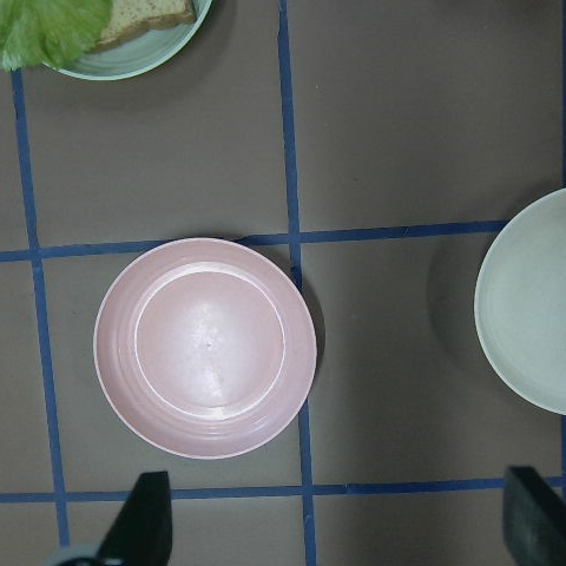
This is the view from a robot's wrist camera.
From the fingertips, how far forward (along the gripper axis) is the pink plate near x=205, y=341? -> 34.9 cm
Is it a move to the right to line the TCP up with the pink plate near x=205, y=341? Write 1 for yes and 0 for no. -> 0
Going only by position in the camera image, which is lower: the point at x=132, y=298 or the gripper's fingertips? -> the gripper's fingertips
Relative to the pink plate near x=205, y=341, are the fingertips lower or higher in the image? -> lower
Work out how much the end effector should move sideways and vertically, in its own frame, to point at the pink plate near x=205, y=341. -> left: 9.5 cm, down: 3.5 cm
